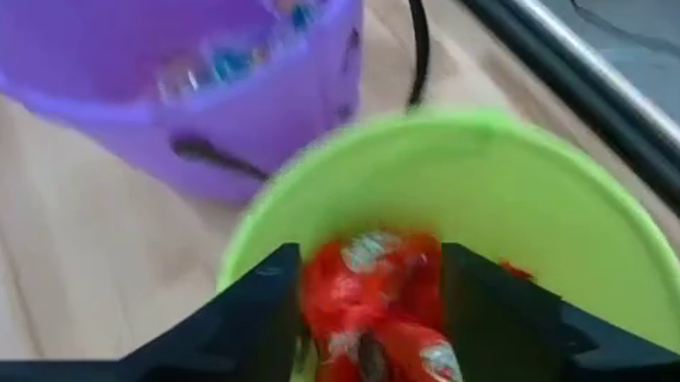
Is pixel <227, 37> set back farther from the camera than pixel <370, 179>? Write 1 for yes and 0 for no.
1
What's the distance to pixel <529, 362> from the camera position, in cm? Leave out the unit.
7.0
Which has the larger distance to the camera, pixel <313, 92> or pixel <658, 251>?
pixel <313, 92>
